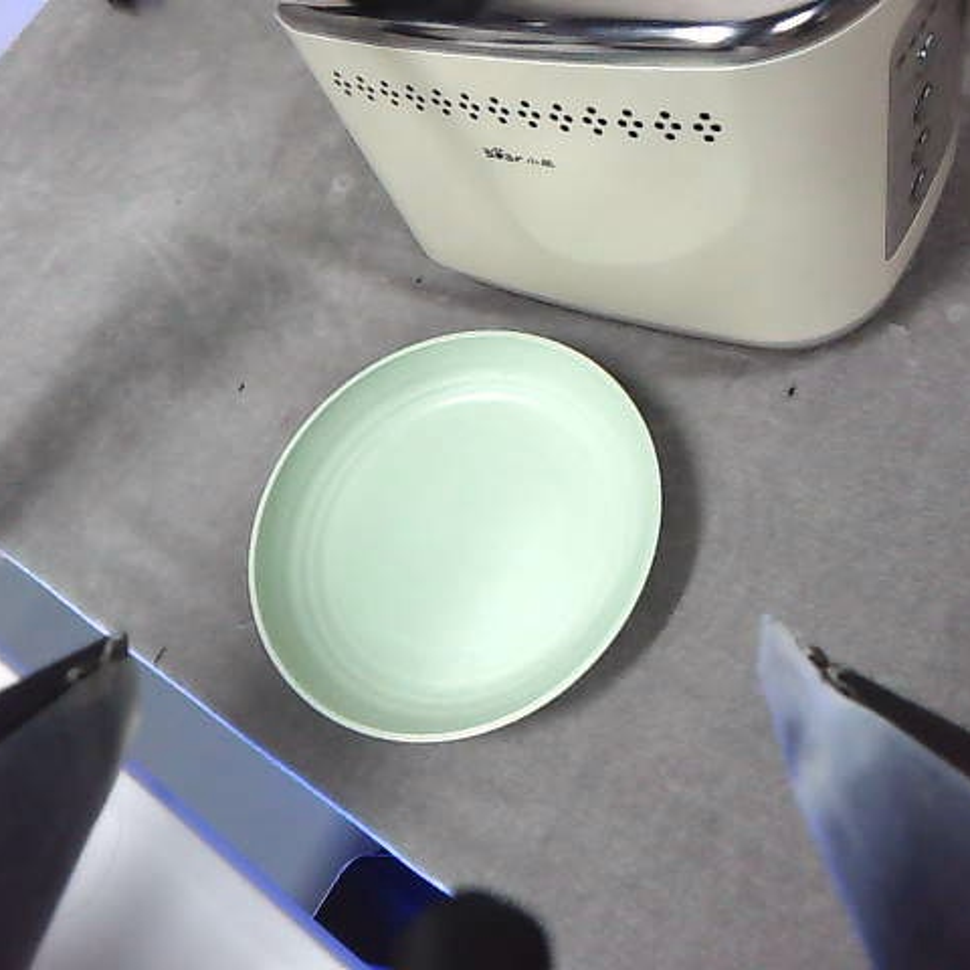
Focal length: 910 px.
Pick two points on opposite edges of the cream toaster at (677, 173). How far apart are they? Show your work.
Actual size ≈ 24.3 cm
Edge pixels: (376, 173), (944, 173)
Size in pixels = 944 − 376 = 568 px
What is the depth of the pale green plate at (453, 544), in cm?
40.3
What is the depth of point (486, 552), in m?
0.417
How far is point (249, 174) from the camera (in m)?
0.614
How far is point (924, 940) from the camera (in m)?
0.098
